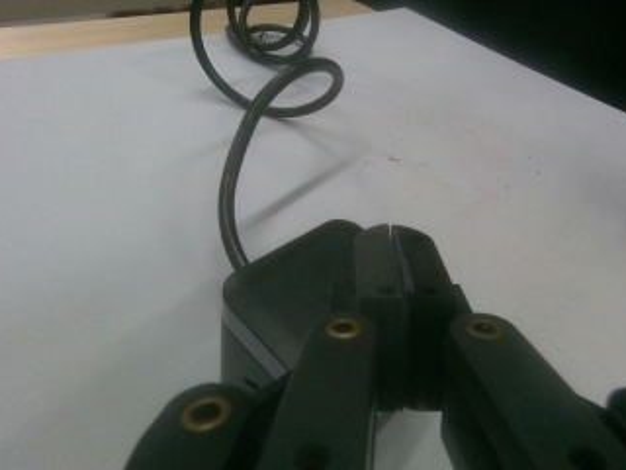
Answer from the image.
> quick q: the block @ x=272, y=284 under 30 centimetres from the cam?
Yes
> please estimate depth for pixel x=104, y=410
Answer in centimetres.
15.6
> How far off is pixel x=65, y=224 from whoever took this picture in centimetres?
21.2
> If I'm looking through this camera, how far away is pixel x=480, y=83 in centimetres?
43.6
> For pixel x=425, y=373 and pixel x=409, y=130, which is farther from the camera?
pixel x=409, y=130
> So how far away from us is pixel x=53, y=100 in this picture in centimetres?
28.0
